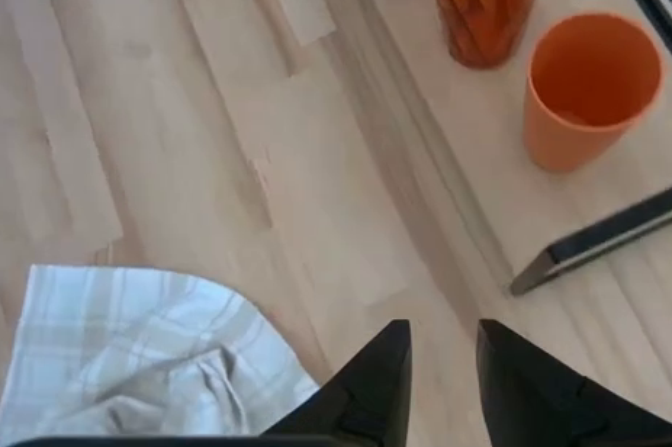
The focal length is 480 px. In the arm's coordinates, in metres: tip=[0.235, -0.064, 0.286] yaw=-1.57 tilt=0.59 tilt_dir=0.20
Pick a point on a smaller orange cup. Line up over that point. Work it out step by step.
Smaller orange cup: pixel (594, 67)
Where the gripper would land: (464, 358)
Error right in the picture ≈ 0.093 m
Error up in the picture ≈ 0.193 m
Picture right, in the arm's axes = (cos(yaw), sin(yaw)) = (cos(-1.57), sin(-1.57)) = (0.001, -1.000)
Picture up, in the arm's axes = (-sin(yaw), cos(yaw)) = (1.000, 0.001)
Move = error right · picture right + error up · picture up = 0.093 · (0.001, -1.000) + 0.193 · (1.000, 0.001) = (0.193, -0.093) m
New position = tip + move = (0.235, -0.064) + (0.193, -0.093) = (0.428, -0.157) m
Length of the move = √(0.193² + (-0.093)²) = 0.214 m
Lined up to begin with (within 0.02 m)? 0.214 ≥ 0.02, so no
